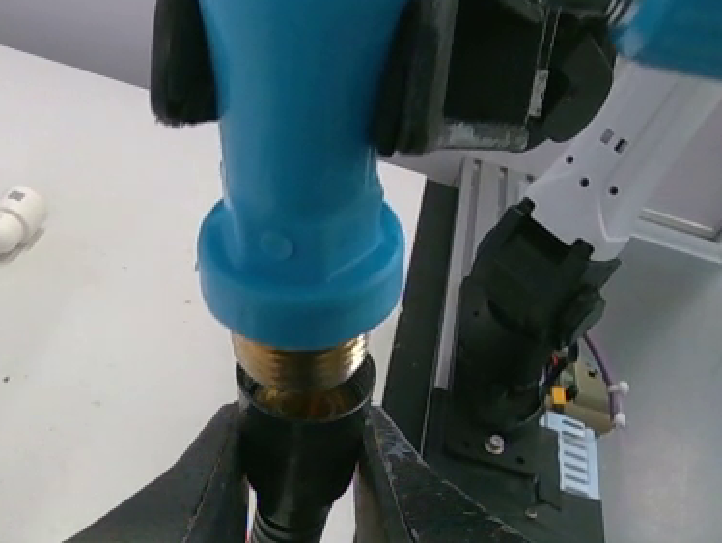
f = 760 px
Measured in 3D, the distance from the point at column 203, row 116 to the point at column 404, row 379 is 51.7 cm.
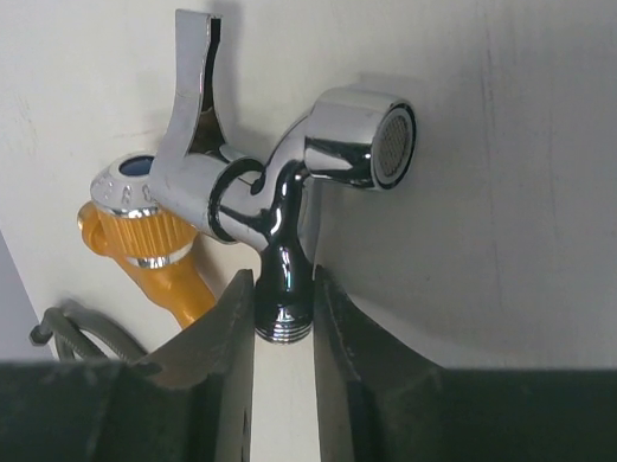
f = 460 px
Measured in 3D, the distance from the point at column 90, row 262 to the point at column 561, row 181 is 31.2 cm.
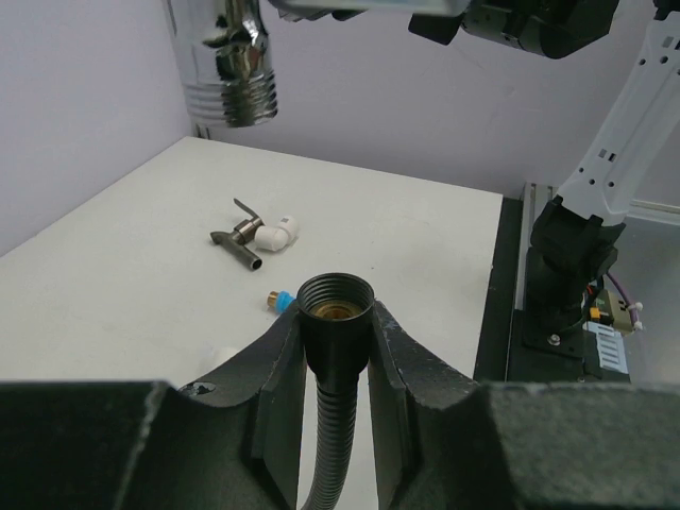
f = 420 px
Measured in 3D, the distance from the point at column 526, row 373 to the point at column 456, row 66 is 52.1 cm.
